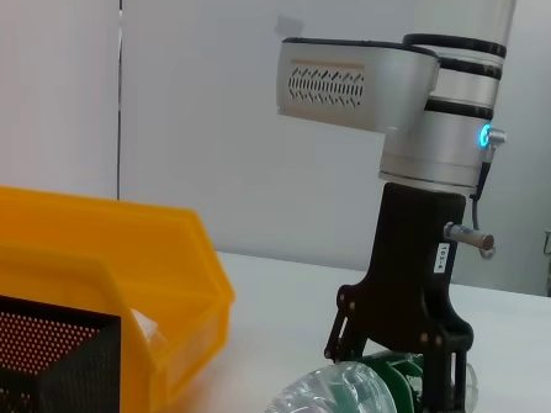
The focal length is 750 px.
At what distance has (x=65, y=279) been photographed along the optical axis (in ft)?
1.40

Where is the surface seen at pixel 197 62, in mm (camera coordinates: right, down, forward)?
(-88, -164, 855)

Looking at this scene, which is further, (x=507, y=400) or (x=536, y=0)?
(x=536, y=0)

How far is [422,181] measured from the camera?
0.41m

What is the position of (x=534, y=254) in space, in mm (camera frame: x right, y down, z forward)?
(829, 155, 2453)

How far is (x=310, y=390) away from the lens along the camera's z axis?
1.346 feet

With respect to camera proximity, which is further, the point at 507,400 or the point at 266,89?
the point at 266,89

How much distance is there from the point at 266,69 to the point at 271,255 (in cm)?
21.4

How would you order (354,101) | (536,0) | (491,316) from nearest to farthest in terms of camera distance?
(354,101), (491,316), (536,0)

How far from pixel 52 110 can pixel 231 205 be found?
0.24 m

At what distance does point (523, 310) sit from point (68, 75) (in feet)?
1.68

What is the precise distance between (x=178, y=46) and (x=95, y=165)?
16.5 cm

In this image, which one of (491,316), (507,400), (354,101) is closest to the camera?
(354,101)

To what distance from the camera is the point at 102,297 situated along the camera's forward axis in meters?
0.42

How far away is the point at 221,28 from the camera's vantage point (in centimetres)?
84.1

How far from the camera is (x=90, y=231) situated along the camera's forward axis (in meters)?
0.56

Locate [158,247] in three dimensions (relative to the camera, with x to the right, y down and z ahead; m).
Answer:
(-0.086, 0.030, 0.546)

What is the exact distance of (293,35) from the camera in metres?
0.83

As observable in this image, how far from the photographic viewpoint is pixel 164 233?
1.777ft

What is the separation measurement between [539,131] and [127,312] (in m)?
2.20

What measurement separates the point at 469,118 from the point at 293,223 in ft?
1.57

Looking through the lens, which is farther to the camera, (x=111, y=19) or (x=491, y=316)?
(x=111, y=19)

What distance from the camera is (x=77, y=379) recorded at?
0.32 metres
